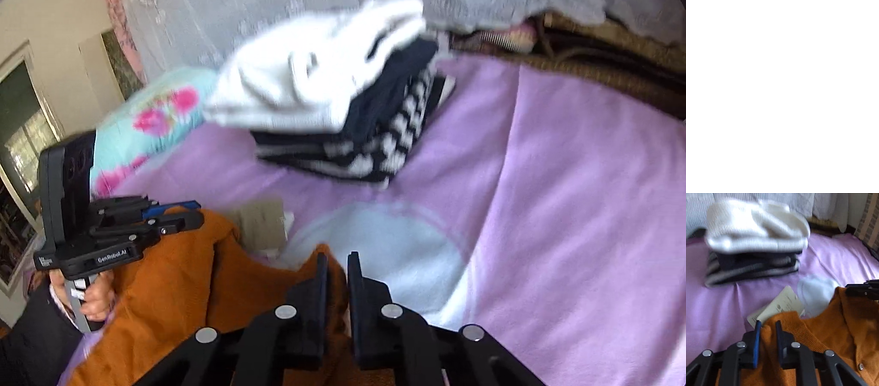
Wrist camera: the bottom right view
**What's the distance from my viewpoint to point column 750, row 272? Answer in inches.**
8

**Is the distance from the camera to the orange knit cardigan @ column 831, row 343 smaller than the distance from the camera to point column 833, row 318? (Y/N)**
Y

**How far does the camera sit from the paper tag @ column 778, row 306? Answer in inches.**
6

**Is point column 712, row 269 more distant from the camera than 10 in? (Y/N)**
N

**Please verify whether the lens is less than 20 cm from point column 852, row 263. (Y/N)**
N

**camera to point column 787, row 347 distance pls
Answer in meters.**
0.08

